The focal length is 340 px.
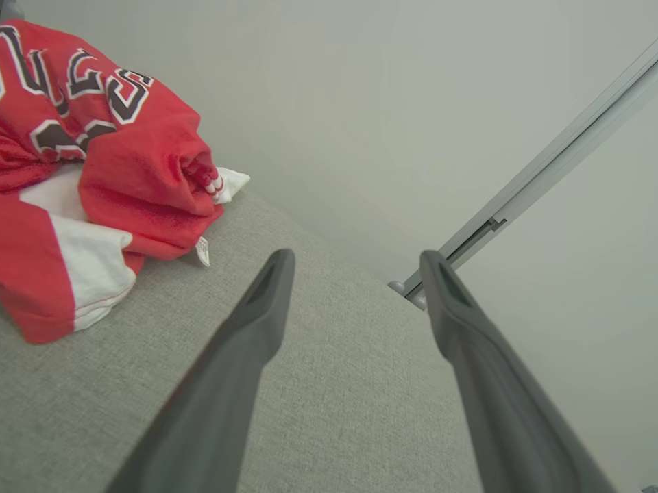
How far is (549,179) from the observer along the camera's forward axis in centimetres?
61.0

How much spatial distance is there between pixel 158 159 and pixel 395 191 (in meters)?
0.534

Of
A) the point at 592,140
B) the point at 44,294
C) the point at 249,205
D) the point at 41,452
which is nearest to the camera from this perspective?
the point at 41,452

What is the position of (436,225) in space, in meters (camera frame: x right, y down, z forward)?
(0.231, -0.043, 0.697)

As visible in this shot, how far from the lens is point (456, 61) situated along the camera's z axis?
0.555 m

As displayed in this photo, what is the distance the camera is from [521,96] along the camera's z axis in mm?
556

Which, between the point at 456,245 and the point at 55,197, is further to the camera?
the point at 456,245

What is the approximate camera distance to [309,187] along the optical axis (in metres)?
0.716

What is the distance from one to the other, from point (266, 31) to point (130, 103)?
1.585ft

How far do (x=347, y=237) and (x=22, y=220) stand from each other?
1.967 ft

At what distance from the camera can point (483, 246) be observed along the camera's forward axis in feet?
2.295

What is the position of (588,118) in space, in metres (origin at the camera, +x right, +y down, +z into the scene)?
(0.472, -0.235, 0.549)

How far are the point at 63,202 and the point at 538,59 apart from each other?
673 millimetres

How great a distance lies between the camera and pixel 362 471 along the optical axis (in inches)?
9.24

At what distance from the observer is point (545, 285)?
0.706m

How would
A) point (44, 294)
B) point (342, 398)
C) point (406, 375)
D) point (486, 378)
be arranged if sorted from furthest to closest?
point (406, 375) > point (342, 398) > point (44, 294) > point (486, 378)

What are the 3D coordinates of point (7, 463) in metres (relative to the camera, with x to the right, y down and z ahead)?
(-0.139, 0.094, 0.153)

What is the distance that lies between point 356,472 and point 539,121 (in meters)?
0.629

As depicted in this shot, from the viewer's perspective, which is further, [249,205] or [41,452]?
[249,205]

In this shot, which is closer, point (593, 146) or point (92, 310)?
point (92, 310)

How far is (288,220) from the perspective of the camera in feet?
1.468

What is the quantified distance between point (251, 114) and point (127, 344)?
55.9cm

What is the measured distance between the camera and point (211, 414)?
0.211 ft
